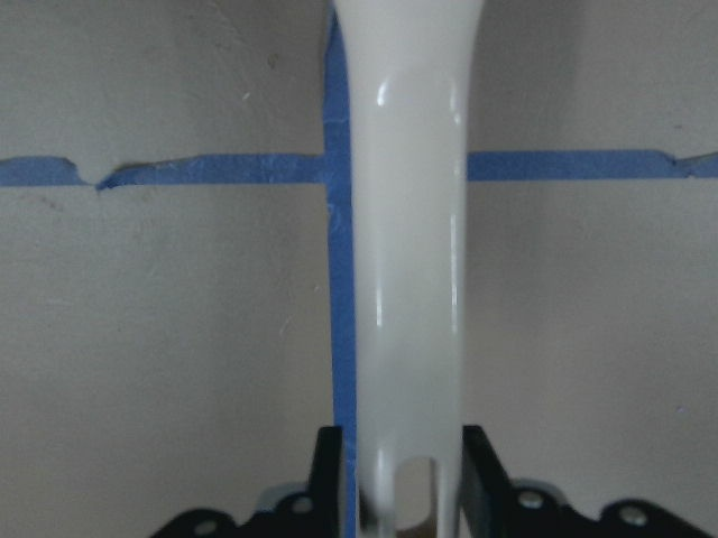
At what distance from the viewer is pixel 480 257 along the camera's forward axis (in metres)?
0.185

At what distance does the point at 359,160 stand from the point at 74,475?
21.8cm

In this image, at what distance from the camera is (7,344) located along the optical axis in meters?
0.200

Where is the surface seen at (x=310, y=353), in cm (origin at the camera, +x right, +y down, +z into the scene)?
(-2.0, 3.3, 20.6)

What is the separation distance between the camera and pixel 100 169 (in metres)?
0.166

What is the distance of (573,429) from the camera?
23.0cm

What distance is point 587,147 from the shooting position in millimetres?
166

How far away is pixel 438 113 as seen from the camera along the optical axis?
0.106 m

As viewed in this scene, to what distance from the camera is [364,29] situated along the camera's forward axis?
0.344ft

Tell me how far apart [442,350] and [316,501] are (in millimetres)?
43

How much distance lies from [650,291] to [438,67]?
138 millimetres

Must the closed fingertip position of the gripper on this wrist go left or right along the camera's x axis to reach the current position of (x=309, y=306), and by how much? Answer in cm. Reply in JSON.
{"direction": "left", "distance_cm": 3.1}

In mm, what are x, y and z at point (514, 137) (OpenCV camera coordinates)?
(48, -42, 163)

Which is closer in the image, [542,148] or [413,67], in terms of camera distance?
[413,67]

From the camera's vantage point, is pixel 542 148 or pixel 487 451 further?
pixel 542 148

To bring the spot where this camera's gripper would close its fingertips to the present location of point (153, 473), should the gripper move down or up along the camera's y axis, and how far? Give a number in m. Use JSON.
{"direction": "down", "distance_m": 0.036}

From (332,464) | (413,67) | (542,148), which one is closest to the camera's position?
(413,67)

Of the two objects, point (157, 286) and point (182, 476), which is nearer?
point (157, 286)

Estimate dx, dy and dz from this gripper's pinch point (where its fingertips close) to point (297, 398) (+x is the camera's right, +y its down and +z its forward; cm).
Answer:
(-3.8, -0.5, 5.7)

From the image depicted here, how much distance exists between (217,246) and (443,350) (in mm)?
97

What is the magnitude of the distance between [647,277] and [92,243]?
0.651 feet

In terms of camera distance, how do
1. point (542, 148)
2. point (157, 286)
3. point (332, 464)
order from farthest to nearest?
point (157, 286), point (542, 148), point (332, 464)

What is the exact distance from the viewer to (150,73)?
0.497 feet

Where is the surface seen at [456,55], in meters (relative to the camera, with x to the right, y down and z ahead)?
(0.019, -0.044, 0.105)

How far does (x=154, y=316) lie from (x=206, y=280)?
0.088ft

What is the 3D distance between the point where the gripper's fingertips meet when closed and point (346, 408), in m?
0.063

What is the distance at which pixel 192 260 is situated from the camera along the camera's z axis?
0.183 metres
